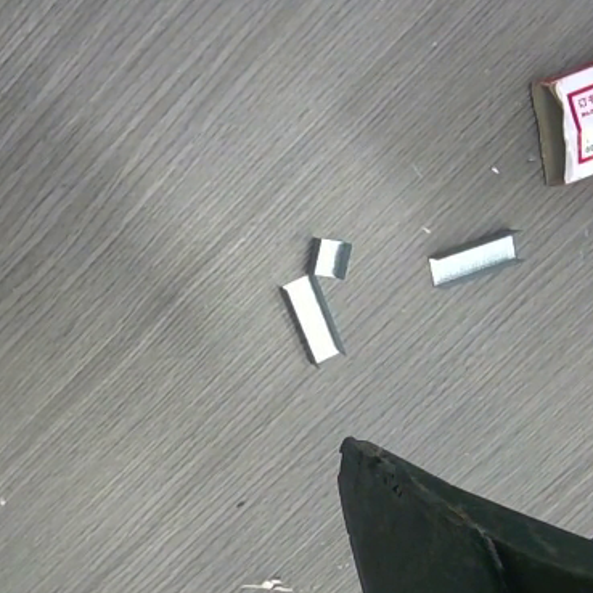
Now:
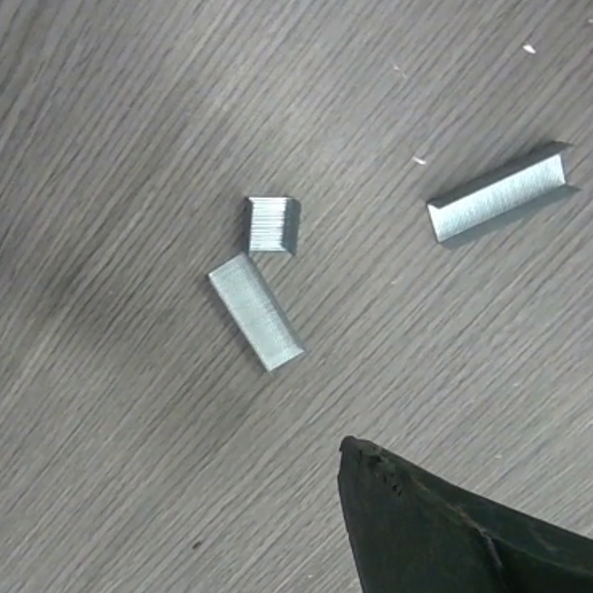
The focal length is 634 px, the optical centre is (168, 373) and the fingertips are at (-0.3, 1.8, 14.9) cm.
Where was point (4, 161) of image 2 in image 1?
[160, 192]
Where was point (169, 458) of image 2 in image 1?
[232, 425]
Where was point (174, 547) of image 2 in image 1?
[223, 504]
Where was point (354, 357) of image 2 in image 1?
[372, 362]
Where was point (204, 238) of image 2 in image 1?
[283, 262]
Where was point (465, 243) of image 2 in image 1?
[451, 288]
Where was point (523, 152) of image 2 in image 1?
[490, 233]
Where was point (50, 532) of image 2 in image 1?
[131, 479]
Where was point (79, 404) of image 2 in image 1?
[175, 372]
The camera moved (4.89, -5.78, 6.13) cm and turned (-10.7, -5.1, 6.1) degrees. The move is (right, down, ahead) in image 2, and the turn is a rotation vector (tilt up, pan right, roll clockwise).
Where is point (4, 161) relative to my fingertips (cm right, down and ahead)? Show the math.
Same point in image 1: (160, 192)
Lens distortion: small
With the camera's turn undone = (160, 192) rotated by (10.7, 5.1, -6.1) degrees = (191, 54)
Shift in x = 191 - 4 = 187 px
Pixels from centre = 191 - 168 = 23 px
Depth = (focal length · move right - pixels from centre · move ahead) / shift = (634 · 4.89 - 23 · 6.13) / 187 = (3100.26 - 140.99) / 187 = 2959.27 / 187 = 15.8 cm
Right of the camera = (x - centre x) · depth / focal length = (4 - 168) · 15.8 / 634 = -4.1 cm
Down from the camera = (y - centre y) · depth / focal length = (161 - 373) · 15.8 / 634 = -5.3 cm
Offset = (right, down, depth) - fingertips = (-4.1, -5.3, 15.8) - (-0.3, 1.8, 14.9) = (-3.8, -7.1, 0.9) cm
If I closed now, would that point be between the fingertips? no
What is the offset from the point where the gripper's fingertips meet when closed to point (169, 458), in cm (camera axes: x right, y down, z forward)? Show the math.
Same point in image 1: (232, 425)
Lens distortion: small
With the camera's turn undone = (232, 425) rotated by (10.7, 5.1, -6.1) degrees = (289, 296)
Shift in y = 296 - 458 = -162 px
Pixels from centre = 296 - 373 = -77 px
Depth = (focal length · move down - pixels from centre · move ahead) / shift = (634 · (-5.78) - (-77) · 6.13) / (-162) = (-3664.52 - (-472.01)) / (-162) = -3192.51 / (-162) = 19.7 cm
Right of the camera = (x - centre x) · depth / focal length = (169 - 168) · 19.7 / 634 = 0.0 cm
Down from the camera = (y - centre y) · depth / focal length = (458 - 373) · 19.7 / 634 = 2.6 cm
Offset = (right, down, depth) - fingertips = (0.0, 2.6, 19.7) - (-0.3, 1.8, 14.9) = (0.3, 0.8, 4.8) cm
If I closed now, would that point be between the fingertips? no
